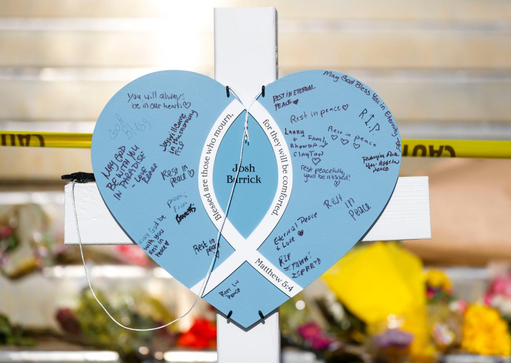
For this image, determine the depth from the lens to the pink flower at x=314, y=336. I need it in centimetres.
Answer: 124.3 cm
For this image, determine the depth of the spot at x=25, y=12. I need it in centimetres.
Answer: 137.8 cm
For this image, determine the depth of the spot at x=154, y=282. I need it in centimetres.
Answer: 135.5 cm
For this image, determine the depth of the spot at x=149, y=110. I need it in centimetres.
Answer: 55.3 cm
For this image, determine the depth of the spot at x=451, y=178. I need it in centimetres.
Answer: 126.8 cm
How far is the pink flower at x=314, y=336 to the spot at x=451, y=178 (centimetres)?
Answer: 38.2 cm
